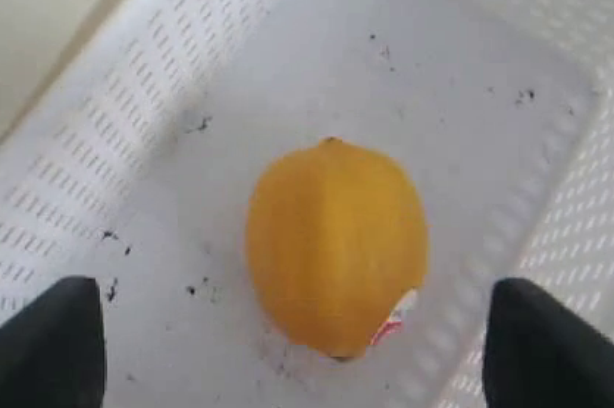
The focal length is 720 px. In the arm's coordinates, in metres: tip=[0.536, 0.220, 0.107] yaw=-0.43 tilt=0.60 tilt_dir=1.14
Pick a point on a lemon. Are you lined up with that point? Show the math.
Lemon: at (335, 222)
Going straight down, the gripper lands at: (290, 321)
Offset right in the image ≈ 0.013 m
Offset up in the image ≈ 0.028 m
Image right, in the arm's axes = (cos(yaw), sin(yaw)) = (cos(-0.43), sin(-0.43)) = (0.909, -0.417)
Image up, in the arm's axes = (-sin(yaw), cos(yaw)) = (0.417, 0.909)
Move = offset right × image right + offset up × image up = 0.013 × (0.909, -0.417) + 0.028 × (0.417, 0.909) = (0.023, 0.020) m
Goal = tip + move = (0.536, 0.220) + (0.023, 0.020) = (0.559, 0.240) m
Distance to move = √(0.023² + 0.020²) = 0.030 m
Lined up (within 0.02 m)? 0.030 ≥ 0.02, so no
